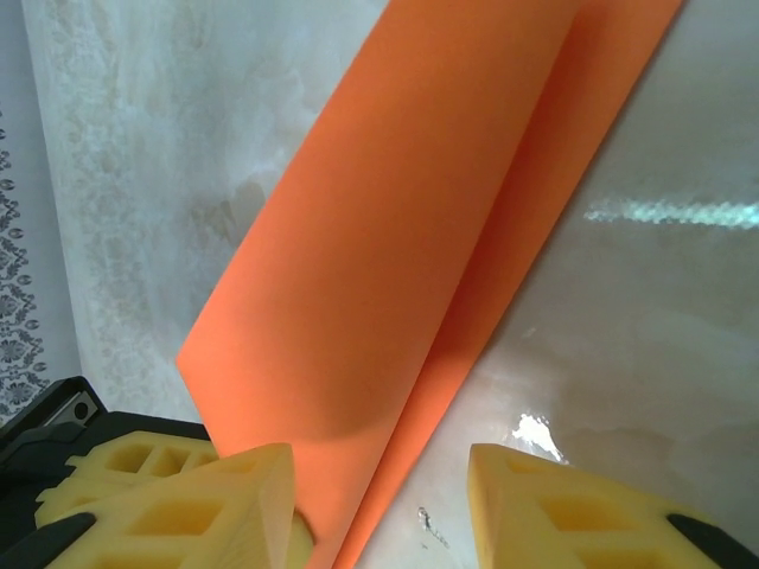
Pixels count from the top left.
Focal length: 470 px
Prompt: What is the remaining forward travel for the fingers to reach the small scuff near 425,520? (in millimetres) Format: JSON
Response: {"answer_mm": 20}

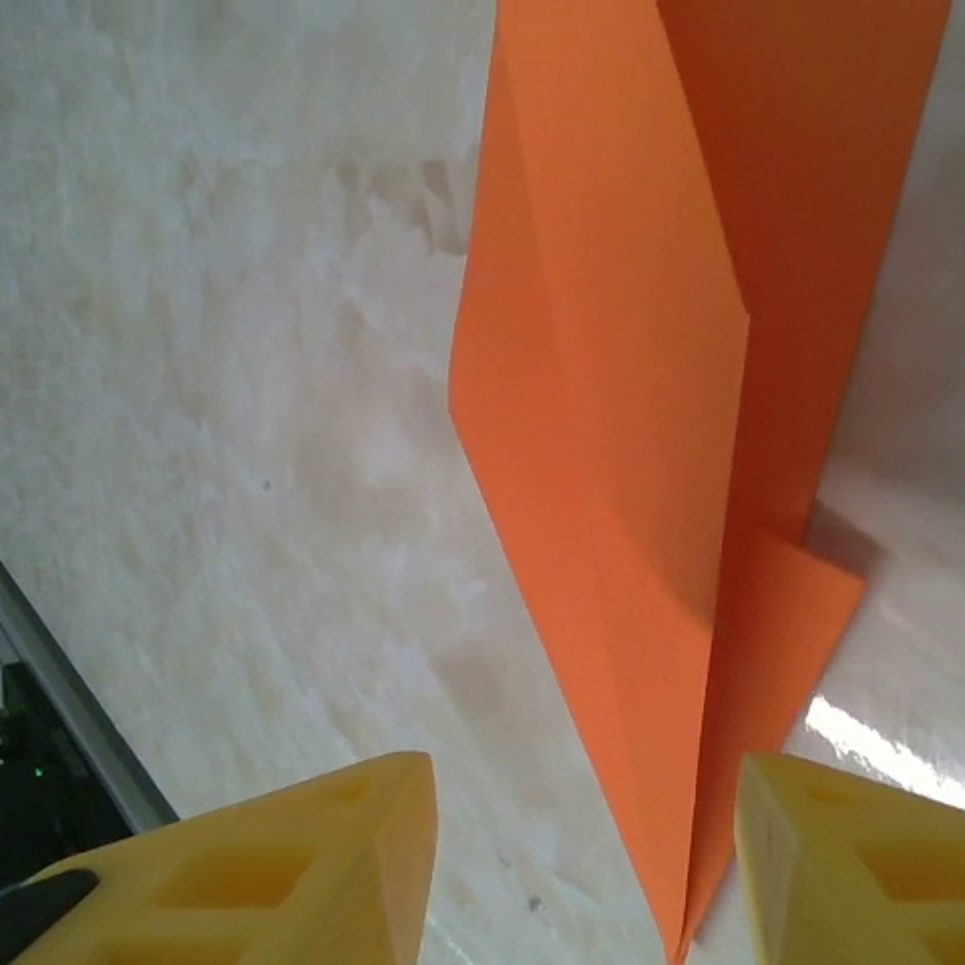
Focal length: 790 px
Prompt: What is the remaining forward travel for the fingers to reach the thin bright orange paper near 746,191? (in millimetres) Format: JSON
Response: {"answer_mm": 66}

